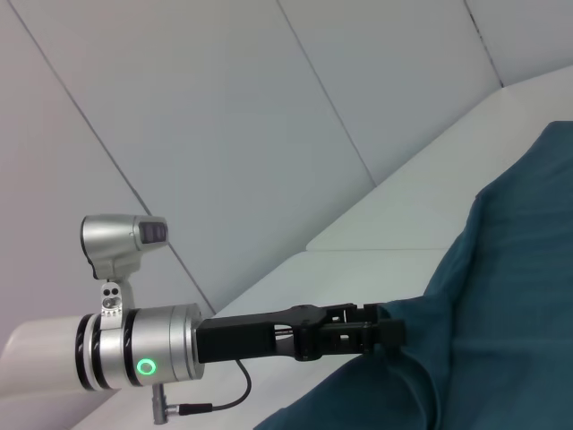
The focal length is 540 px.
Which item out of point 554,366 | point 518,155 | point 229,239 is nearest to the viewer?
point 554,366

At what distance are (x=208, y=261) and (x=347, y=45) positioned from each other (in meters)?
0.473

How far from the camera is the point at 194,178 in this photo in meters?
0.882

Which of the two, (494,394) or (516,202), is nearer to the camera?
(494,394)

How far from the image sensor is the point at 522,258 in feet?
1.656

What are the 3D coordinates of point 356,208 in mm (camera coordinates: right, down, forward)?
(114, -16, 948)

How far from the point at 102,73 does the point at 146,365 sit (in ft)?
1.811

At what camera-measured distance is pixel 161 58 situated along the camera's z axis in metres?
0.853

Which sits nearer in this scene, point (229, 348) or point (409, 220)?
point (229, 348)

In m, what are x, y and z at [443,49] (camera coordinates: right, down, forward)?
(0.307, -0.339, 1.104)

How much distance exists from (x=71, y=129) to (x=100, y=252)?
0.450 m

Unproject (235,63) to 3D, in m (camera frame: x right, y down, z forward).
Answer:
(-0.094, -0.257, 0.909)

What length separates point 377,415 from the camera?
40.4 centimetres

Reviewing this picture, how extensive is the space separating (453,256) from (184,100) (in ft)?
1.681

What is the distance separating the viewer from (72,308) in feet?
2.610

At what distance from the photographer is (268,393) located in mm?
541

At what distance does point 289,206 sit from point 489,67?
1.800ft

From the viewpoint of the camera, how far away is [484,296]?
0.476m

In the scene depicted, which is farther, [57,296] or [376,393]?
[57,296]

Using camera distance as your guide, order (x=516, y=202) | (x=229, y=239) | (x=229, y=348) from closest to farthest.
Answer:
1. (x=229, y=348)
2. (x=516, y=202)
3. (x=229, y=239)

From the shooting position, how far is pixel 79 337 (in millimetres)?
400

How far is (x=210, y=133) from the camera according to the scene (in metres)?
0.893

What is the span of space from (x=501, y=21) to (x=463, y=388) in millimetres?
909
